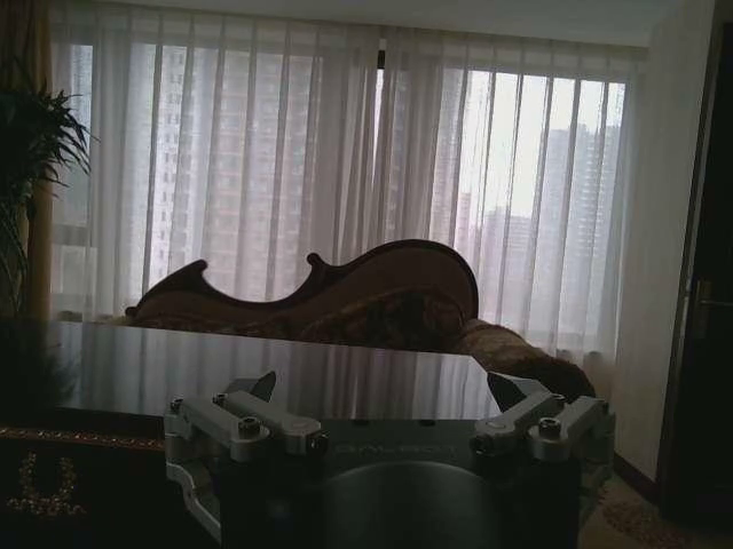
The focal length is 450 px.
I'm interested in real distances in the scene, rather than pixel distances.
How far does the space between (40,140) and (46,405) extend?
199.5cm

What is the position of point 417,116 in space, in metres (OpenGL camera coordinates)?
(0.335, 0.976, -2.704)

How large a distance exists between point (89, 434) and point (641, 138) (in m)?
2.534

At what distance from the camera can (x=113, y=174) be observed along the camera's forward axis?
2699mm

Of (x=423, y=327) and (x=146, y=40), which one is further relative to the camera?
(x=146, y=40)

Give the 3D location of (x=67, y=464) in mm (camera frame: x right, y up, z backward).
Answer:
(-341, -218, -510)

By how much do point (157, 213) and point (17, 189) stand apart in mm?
742

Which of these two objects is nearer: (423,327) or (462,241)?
(423,327)

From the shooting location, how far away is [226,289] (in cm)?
274.1

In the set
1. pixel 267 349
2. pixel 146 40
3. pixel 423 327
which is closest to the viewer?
pixel 267 349

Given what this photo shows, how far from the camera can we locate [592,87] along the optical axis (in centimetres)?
267.5

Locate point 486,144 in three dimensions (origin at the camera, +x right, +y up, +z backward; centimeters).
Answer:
(75.2, 80.3, -270.8)

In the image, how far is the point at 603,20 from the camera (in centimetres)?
216.4

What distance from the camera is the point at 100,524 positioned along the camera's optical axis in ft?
1.703

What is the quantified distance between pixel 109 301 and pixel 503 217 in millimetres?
2480

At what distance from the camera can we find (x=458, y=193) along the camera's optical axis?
2.728m

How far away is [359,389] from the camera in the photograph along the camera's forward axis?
0.663 m

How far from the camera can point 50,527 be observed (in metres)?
0.519

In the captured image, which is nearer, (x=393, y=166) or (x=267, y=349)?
(x=267, y=349)

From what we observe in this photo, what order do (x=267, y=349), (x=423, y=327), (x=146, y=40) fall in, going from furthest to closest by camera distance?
(x=146, y=40) > (x=423, y=327) > (x=267, y=349)

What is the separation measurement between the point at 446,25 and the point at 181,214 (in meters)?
1.864

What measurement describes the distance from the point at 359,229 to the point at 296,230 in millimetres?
383

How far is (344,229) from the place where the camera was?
272.9 cm
